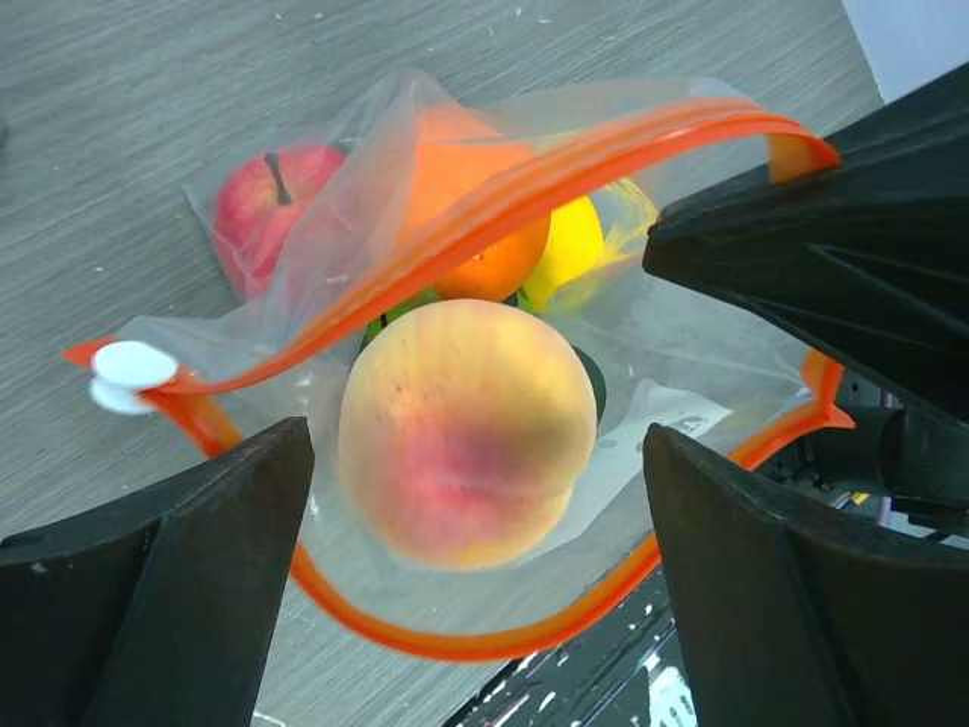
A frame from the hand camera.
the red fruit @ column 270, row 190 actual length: 6.3 cm
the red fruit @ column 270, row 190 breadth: 3.5 cm
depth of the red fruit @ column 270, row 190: 24.8 cm
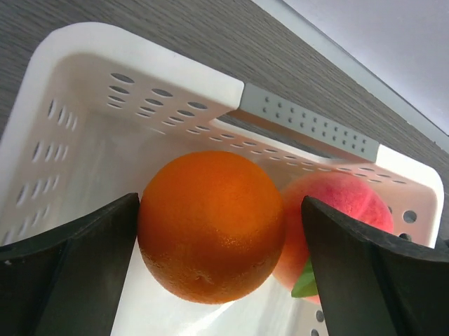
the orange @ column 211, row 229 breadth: 6.7 cm
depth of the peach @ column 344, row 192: 15.0 cm
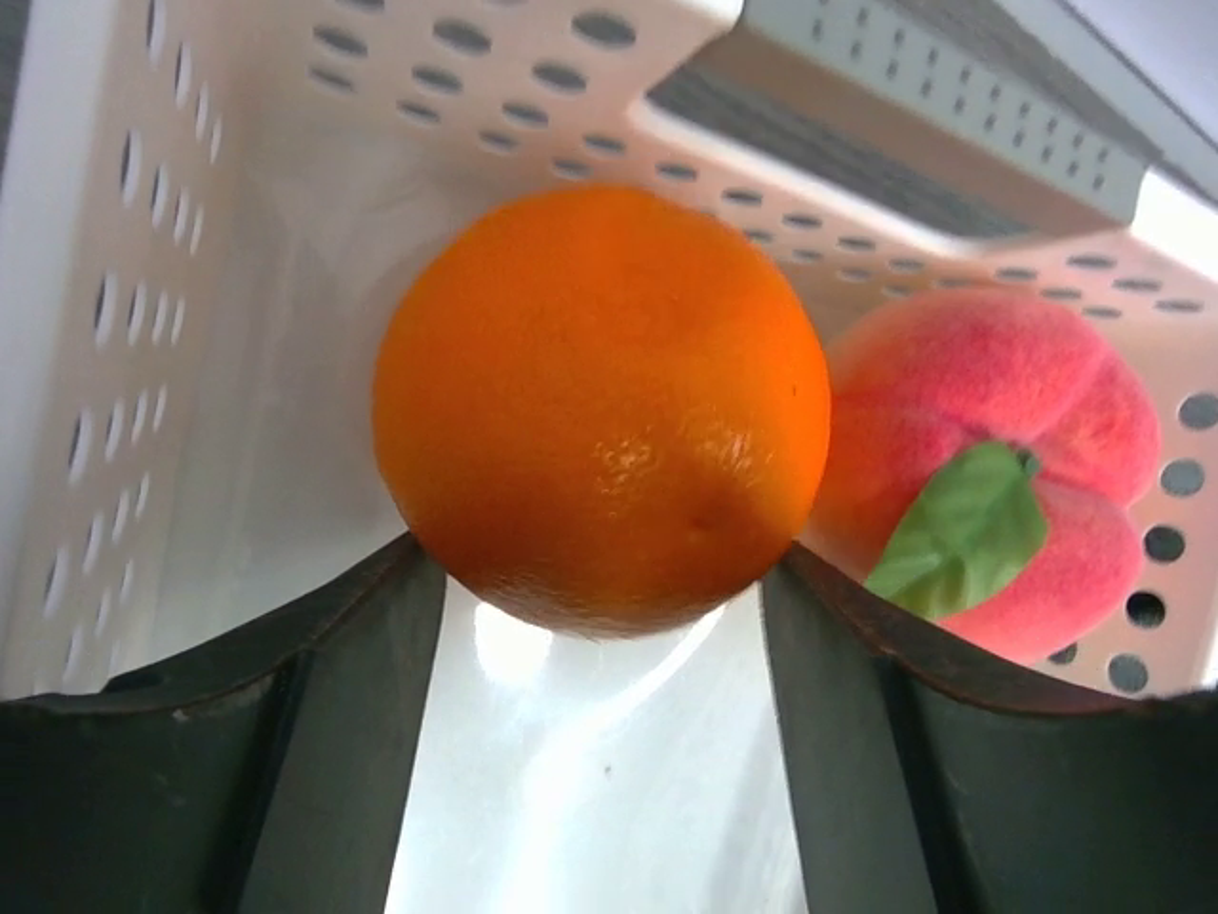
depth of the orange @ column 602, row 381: 10.5 cm
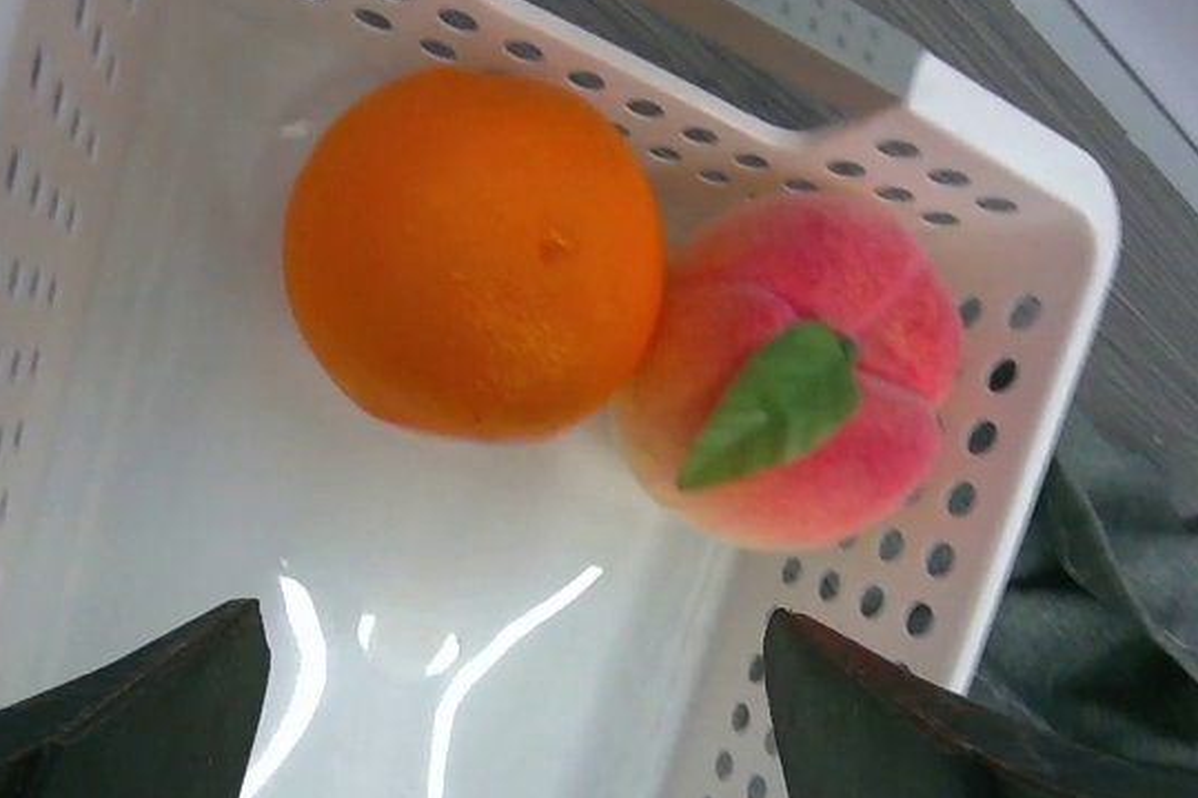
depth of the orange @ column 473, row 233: 16.1 cm
